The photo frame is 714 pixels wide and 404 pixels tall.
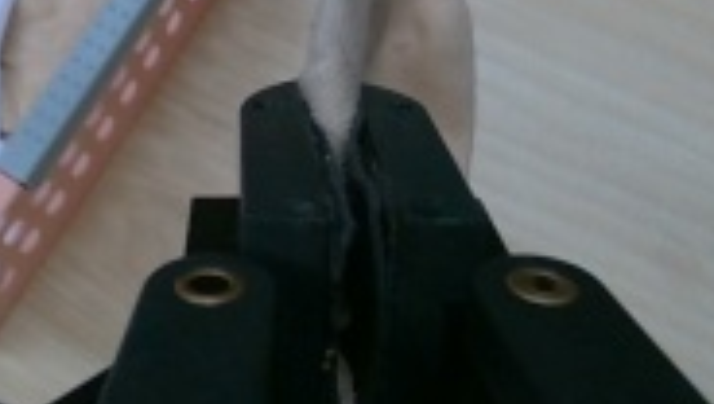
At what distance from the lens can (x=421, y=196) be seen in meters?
0.085

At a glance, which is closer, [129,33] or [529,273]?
[529,273]

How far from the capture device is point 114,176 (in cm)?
29.8

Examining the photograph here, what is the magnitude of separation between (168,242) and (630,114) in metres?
0.167

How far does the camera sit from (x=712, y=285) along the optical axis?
29.2 centimetres

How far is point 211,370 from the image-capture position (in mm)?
64

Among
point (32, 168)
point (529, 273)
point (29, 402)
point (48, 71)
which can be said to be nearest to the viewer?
point (529, 273)

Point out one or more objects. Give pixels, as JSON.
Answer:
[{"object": "beige sock", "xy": [382, 17]}]

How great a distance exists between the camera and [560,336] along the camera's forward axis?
71 mm

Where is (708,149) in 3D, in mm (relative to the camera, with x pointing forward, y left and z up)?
(302, -118, 19)

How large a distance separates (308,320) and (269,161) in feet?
0.061

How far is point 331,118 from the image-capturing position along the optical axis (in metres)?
0.109

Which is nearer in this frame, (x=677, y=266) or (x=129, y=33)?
(x=129, y=33)

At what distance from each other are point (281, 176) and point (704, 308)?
235 mm

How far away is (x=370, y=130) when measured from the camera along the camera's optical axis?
10.0 cm

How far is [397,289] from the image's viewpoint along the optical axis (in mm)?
82

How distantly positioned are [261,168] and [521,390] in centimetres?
3.7

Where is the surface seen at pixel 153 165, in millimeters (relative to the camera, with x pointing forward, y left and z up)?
(300, 74, 13)
